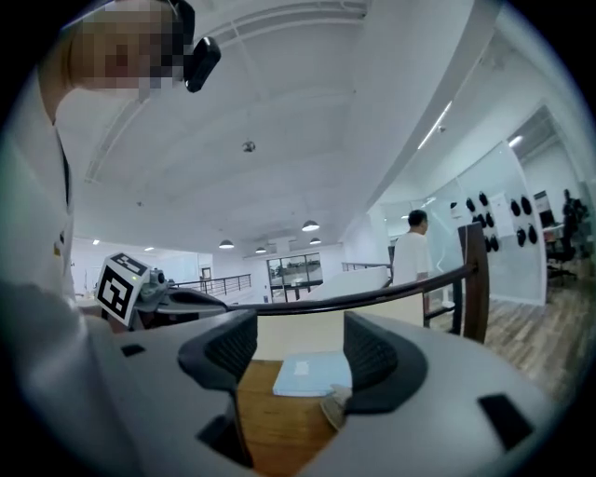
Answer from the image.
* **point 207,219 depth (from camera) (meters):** 4.927
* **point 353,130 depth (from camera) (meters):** 2.040
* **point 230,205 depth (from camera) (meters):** 4.407
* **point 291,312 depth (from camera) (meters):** 0.663
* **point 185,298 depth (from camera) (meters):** 0.194
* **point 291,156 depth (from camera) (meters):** 2.903
